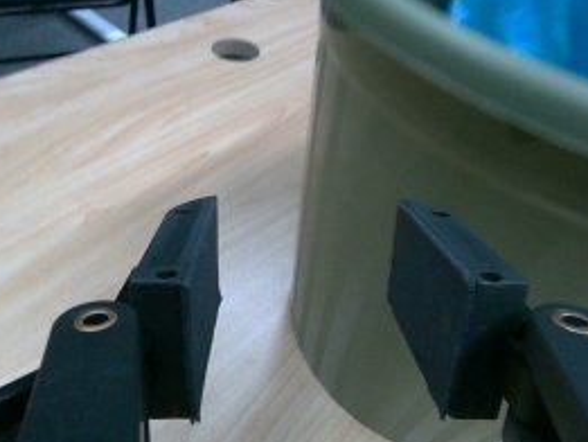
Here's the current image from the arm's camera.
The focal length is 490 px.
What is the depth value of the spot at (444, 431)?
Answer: 22.1 cm
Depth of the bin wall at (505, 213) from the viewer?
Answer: 13.3 cm
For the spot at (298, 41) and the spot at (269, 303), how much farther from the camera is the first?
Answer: 24.4 cm
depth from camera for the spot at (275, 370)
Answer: 26.0 cm
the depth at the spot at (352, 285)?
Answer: 19.3 cm
